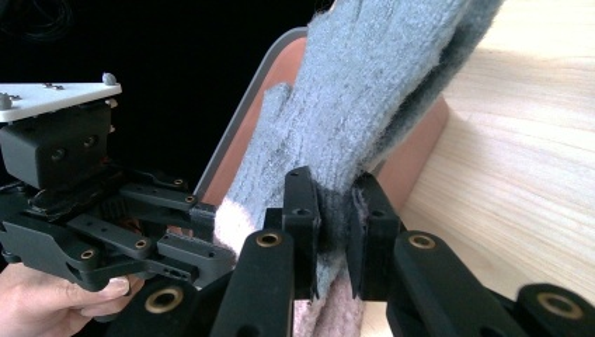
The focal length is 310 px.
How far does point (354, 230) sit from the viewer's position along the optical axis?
82 mm

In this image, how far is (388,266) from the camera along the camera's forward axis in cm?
7.4

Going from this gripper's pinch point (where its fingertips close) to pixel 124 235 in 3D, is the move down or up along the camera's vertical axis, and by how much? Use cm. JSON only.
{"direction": "down", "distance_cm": 2.7}

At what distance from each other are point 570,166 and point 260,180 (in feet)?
0.70

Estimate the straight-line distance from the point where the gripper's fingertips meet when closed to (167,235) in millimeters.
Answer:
87

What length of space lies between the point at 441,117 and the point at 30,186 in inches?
11.45

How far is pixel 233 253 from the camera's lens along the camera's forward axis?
14.7 cm

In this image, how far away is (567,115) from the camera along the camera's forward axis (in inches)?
8.49

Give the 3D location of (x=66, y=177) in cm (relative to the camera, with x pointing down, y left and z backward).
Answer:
(0.5, 13.1, -17.3)

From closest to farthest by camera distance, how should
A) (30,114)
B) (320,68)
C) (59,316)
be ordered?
1. (320,68)
2. (30,114)
3. (59,316)

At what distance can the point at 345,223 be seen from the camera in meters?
0.09

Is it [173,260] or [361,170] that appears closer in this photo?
[361,170]

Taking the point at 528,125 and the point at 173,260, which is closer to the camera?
the point at 173,260

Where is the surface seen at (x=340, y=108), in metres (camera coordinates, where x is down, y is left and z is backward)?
(-0.020, -0.014, -0.101)

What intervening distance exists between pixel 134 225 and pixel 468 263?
23.7 cm

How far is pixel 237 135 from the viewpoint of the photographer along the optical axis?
348 millimetres

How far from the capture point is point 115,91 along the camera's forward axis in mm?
172

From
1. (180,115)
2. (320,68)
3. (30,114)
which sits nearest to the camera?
(320,68)

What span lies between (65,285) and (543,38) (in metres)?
0.38

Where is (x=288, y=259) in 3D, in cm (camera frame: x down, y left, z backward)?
(1.9, 0.2, -6.2)

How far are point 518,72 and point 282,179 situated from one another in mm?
240

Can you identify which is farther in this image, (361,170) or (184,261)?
(184,261)

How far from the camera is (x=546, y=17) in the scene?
247mm

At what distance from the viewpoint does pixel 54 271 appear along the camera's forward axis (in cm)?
15.2

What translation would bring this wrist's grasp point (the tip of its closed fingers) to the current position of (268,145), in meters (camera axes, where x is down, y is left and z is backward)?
(-0.017, 0.022, -0.027)

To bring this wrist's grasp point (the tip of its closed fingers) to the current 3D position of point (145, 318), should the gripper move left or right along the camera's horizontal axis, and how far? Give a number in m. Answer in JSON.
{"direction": "left", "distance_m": 0.033}

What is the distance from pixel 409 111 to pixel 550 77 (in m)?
0.22
